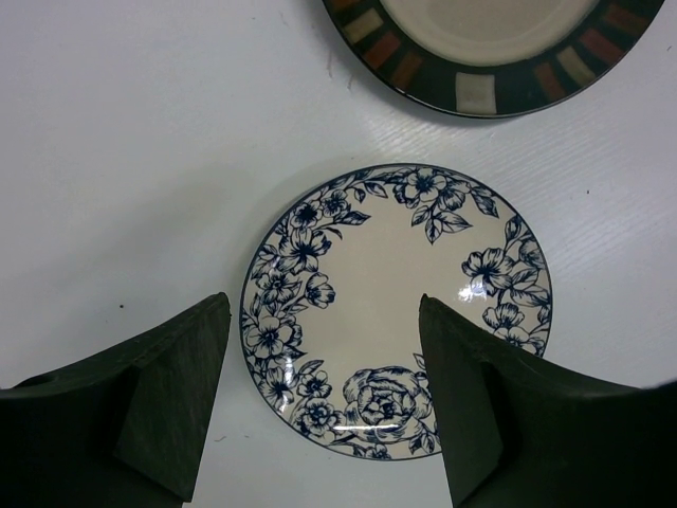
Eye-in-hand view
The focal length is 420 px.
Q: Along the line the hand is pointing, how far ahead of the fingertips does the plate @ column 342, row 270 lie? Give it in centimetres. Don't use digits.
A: Ten centimetres.
